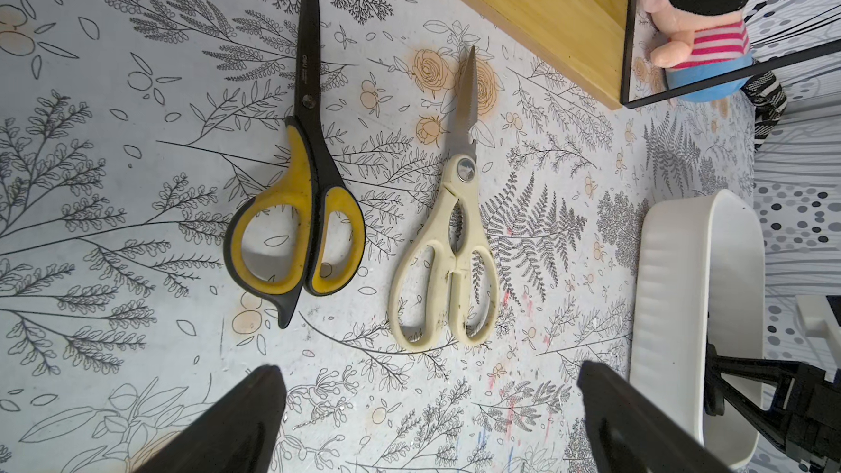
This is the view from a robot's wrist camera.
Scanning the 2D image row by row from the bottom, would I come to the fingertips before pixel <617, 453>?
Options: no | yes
no
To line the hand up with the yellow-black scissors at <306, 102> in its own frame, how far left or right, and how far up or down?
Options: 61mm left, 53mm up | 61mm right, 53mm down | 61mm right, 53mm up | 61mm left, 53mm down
61mm left, 53mm up
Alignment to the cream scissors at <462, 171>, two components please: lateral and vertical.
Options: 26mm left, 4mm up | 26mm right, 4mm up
26mm right, 4mm up
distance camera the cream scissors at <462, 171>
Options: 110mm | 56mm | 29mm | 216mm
216mm
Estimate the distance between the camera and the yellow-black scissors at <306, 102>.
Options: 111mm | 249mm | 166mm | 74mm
166mm
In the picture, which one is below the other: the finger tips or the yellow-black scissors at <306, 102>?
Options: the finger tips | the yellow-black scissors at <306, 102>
the finger tips
